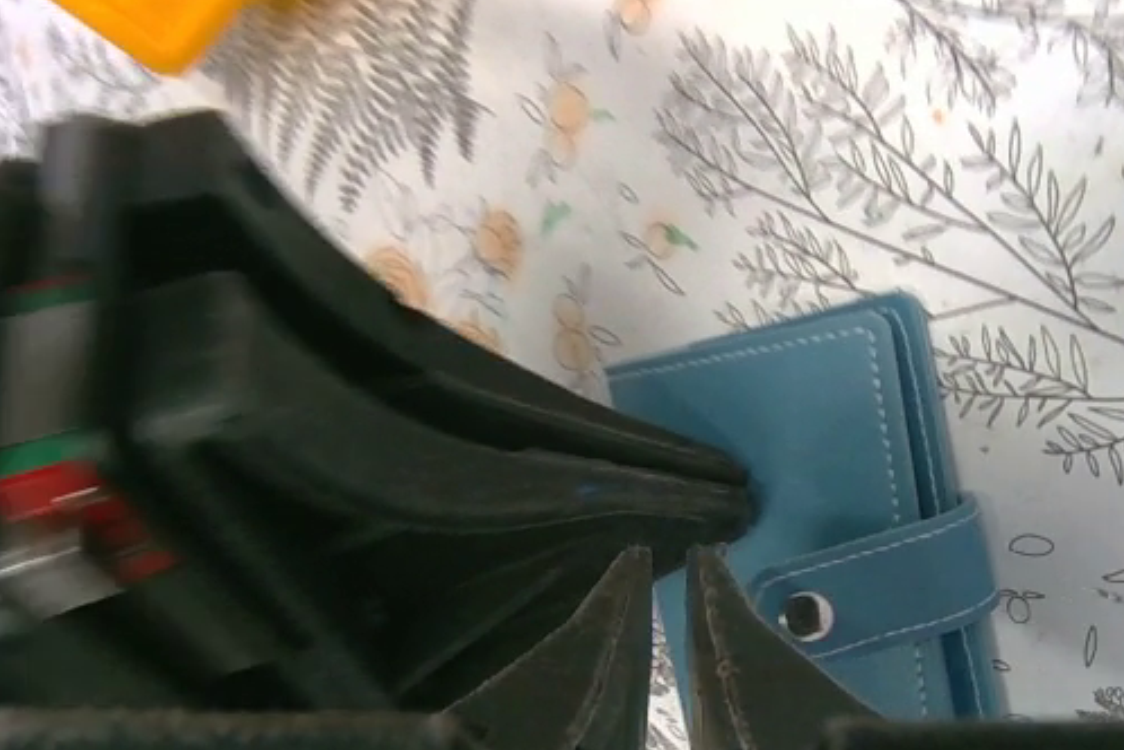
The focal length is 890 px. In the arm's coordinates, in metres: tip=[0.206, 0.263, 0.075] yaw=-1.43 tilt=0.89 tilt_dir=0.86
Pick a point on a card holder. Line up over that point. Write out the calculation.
Card holder: at (863, 556)
Spot straight below the gripper: (802, 509)
Offset right in the picture ≈ 0.018 m
Offset up in the picture ≈ -0.004 m
Picture right, in the arm's axes = (cos(yaw), sin(yaw)) = (cos(-1.43), sin(-1.43)) = (0.140, -0.990)
Picture up, in the arm's axes = (-sin(yaw), cos(yaw)) = (0.990, 0.140)
Move = offset right · picture right + offset up · picture up = 0.018 · (0.140, -0.990) + (-0.004) · (0.990, 0.140) = (-0.001, -0.018) m
Goal = tip + move = (0.206, 0.263) + (-0.001, -0.018) = (0.205, 0.245) m
Distance to move = √((-0.001)² + (-0.018)²) = 0.018 m
Lined up already (within 0.02 m)? 0.018 < 0.02, so yes
